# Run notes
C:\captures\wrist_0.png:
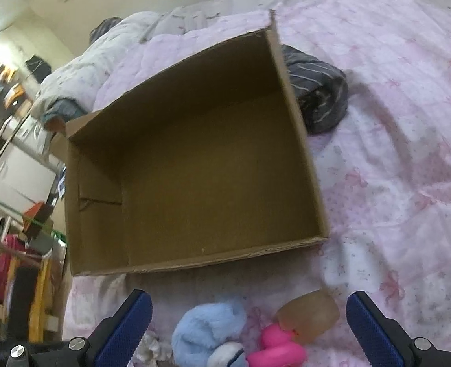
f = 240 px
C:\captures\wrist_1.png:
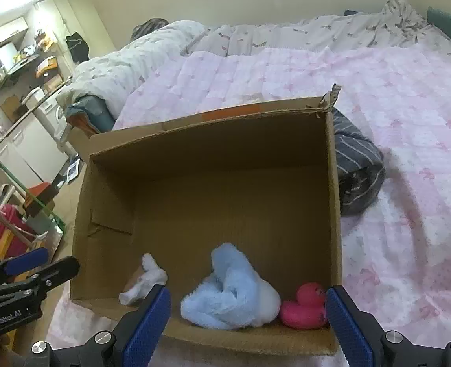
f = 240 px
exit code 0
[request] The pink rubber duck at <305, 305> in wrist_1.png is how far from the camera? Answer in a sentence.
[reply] The camera sees the pink rubber duck at <305, 305> in wrist_1.png at a depth of 0.185 metres.
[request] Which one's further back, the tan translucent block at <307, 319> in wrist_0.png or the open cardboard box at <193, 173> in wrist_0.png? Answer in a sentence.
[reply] Between the tan translucent block at <307, 319> in wrist_0.png and the open cardboard box at <193, 173> in wrist_0.png, the one lying at greater depth is the open cardboard box.
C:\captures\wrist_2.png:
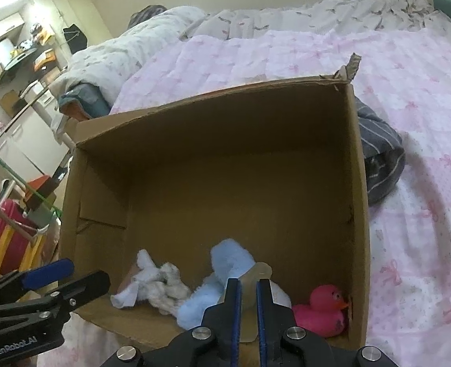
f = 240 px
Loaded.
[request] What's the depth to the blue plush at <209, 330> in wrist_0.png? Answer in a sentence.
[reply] The photo places the blue plush at <209, 330> in wrist_0.png at a depth of 0.154 metres.
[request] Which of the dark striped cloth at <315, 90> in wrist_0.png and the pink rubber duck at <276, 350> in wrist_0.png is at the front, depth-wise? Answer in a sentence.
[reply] In the depth comparison of the dark striped cloth at <315, 90> in wrist_0.png and the pink rubber duck at <276, 350> in wrist_0.png, the closer one is the pink rubber duck.
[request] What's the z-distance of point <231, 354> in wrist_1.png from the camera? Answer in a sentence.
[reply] The distance between the lens and point <231, 354> in wrist_1.png is 0.193 metres.
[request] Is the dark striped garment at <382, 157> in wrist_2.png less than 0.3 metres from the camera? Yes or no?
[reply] yes
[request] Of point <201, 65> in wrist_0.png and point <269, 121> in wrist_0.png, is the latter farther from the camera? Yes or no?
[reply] yes
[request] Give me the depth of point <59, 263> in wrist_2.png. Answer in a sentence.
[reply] The distance from the camera to point <59, 263> in wrist_2.png comes out to 0.191 metres.
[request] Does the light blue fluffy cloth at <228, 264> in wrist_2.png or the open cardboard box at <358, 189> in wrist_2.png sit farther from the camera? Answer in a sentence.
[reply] From the camera's viewpoint, the farther of the light blue fluffy cloth at <228, 264> in wrist_2.png and the open cardboard box at <358, 189> in wrist_2.png is the light blue fluffy cloth.
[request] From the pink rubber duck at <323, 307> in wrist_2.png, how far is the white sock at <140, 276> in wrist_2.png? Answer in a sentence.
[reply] The 3D distance between the pink rubber duck at <323, 307> in wrist_2.png and the white sock at <140, 276> in wrist_2.png comes to 0.191 metres.
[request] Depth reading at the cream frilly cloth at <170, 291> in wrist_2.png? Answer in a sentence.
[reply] The cream frilly cloth at <170, 291> in wrist_2.png sits 0.220 metres from the camera.
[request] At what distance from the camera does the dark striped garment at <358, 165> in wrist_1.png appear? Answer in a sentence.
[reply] The range from the camera to the dark striped garment at <358, 165> in wrist_1.png is 0.248 metres.
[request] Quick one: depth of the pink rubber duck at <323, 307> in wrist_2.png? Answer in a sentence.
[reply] From the lens, the pink rubber duck at <323, 307> in wrist_2.png is about 0.154 metres away.
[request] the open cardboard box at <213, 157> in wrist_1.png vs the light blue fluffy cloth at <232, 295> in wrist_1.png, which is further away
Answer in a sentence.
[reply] Of the open cardboard box at <213, 157> in wrist_1.png and the light blue fluffy cloth at <232, 295> in wrist_1.png, the one sitting further away is the open cardboard box.
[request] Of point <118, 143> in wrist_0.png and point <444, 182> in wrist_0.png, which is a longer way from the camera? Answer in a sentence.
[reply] Depth comparison of point <118, 143> in wrist_0.png and point <444, 182> in wrist_0.png: the farther is point <118, 143> in wrist_0.png.
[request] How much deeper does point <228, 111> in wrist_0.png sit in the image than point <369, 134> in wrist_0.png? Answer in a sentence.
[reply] From the viewpoint, point <228, 111> in wrist_0.png is farther than point <369, 134> in wrist_0.png by approximately 0.049 metres.
